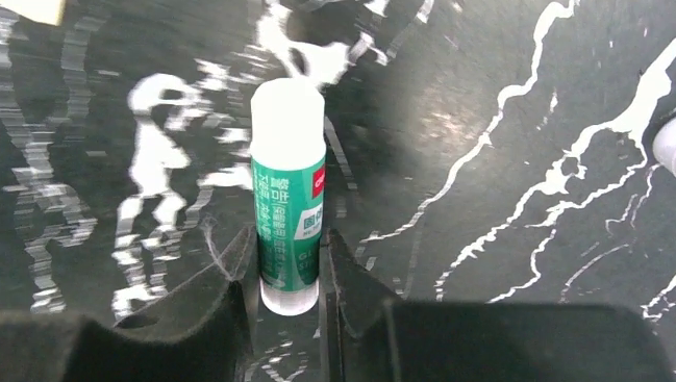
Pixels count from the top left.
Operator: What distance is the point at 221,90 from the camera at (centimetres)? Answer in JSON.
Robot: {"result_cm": 14.7}
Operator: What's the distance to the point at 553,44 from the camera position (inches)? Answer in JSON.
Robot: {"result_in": 5.2}
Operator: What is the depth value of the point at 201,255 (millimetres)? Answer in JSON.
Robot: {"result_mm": 186}
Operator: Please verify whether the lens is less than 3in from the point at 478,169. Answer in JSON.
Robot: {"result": false}
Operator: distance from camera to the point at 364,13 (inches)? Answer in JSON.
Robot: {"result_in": 5.1}
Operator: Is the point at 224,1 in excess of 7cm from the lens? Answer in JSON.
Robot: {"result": true}
